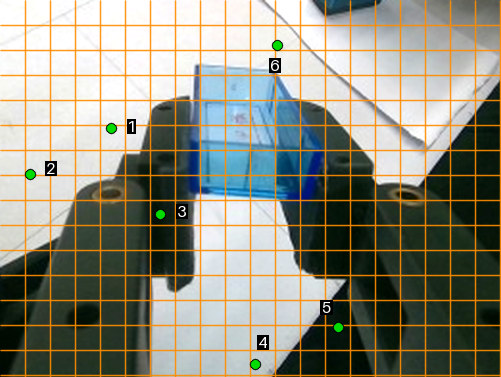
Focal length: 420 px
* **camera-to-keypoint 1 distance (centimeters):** 19.5
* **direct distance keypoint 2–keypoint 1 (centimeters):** 4.3
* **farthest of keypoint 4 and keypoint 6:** keypoint 6
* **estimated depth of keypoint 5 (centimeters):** 19.5
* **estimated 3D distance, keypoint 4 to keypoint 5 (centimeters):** 4.5
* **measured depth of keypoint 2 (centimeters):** 17.3
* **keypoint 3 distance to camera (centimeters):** 8.6
